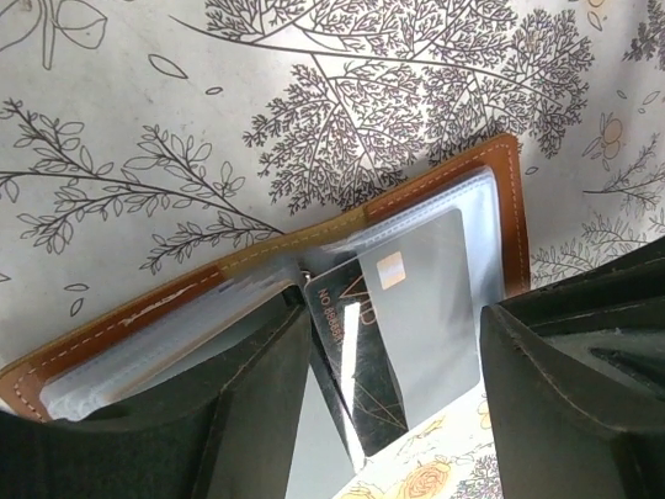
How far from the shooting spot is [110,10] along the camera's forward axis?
0.117m

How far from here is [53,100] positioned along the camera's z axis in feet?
0.395

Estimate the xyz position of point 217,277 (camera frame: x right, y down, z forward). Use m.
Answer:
(-0.031, 0.008, 0.151)

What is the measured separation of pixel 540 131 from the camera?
0.176 m

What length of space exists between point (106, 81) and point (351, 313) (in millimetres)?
86

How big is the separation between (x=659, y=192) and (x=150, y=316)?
0.688 ft

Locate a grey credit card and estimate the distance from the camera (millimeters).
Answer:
(423, 312), 172 millimeters

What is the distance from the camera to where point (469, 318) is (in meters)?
0.185

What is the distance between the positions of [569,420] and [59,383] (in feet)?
0.397

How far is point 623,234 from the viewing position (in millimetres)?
220

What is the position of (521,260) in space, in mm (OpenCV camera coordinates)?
(71, 4, 192)

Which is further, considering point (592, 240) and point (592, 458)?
point (592, 240)

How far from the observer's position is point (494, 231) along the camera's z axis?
17.4 centimetres

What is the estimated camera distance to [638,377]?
15.5 centimetres

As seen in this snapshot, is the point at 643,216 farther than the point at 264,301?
Yes

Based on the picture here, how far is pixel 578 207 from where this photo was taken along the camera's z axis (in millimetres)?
200

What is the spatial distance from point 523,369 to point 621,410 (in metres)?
0.027

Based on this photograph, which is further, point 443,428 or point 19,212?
point 443,428
